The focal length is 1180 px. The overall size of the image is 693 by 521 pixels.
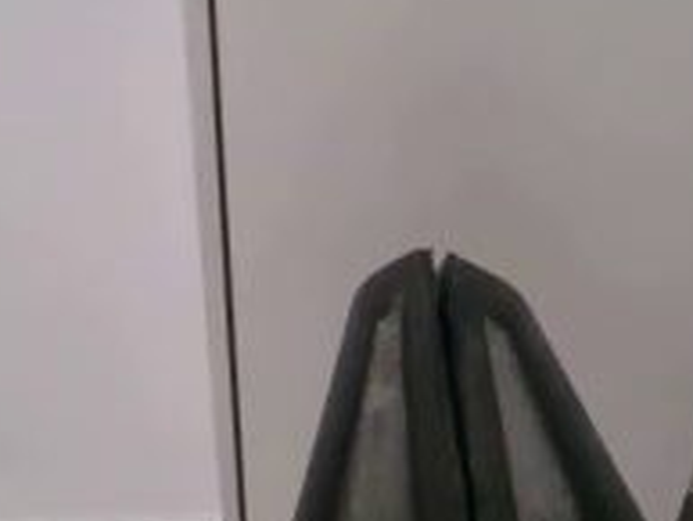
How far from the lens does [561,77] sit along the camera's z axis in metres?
0.421

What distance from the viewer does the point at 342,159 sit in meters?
0.432

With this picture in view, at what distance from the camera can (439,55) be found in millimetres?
411

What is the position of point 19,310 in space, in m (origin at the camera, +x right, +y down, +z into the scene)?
(-0.221, 0.034, 0.793)

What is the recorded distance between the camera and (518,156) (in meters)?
0.440

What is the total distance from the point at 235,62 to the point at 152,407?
1.632 ft

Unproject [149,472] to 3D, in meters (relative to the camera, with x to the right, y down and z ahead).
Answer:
(-0.153, 0.163, 0.898)

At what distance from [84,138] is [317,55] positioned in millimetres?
345

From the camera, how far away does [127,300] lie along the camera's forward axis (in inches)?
31.29

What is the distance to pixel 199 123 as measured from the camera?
41.3 centimetres

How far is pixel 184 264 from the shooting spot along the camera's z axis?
774 millimetres

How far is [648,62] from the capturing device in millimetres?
421

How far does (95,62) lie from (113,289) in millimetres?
166

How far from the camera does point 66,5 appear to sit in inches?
26.24

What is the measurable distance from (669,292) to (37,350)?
0.481 meters

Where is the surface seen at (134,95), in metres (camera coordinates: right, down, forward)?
(-0.126, -0.097, 0.703)
